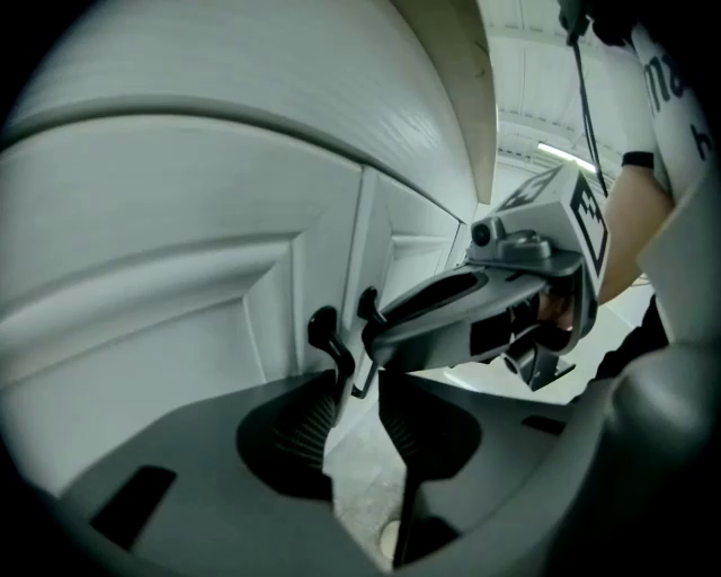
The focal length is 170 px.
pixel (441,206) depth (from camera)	18.3 cm
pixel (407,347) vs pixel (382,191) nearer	pixel (407,347)
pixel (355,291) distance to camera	10.3 cm
